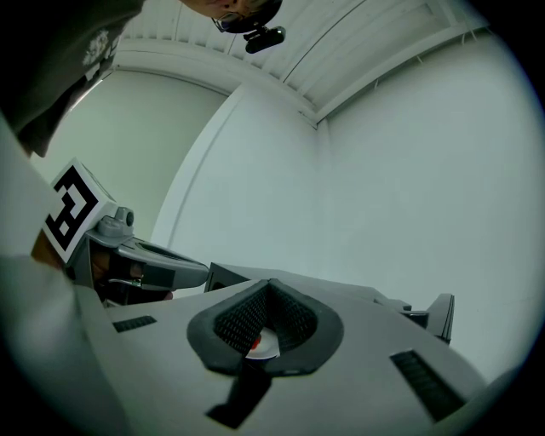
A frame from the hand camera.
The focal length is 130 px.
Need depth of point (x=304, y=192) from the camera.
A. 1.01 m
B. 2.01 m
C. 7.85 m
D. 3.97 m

A. 1.01 m

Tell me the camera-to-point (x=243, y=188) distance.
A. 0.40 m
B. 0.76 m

B. 0.76 m

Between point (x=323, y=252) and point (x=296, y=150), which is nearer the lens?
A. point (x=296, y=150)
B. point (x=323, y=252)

B. point (x=323, y=252)

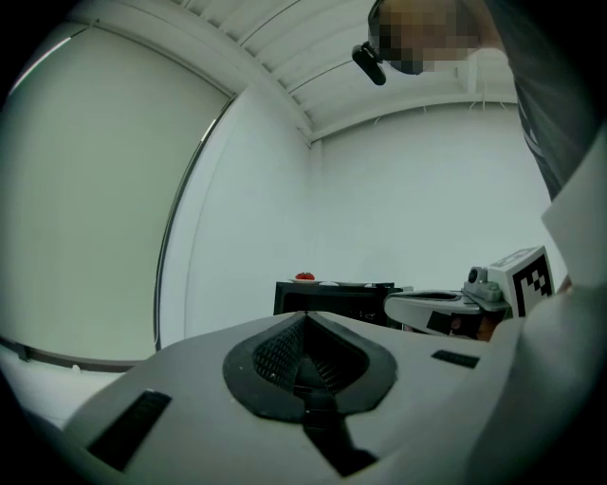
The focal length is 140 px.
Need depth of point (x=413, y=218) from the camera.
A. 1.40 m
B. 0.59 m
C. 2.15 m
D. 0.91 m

D. 0.91 m

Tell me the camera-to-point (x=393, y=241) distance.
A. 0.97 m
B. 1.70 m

A. 0.97 m

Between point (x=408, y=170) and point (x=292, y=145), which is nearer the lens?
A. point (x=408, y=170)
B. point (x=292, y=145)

A. point (x=408, y=170)

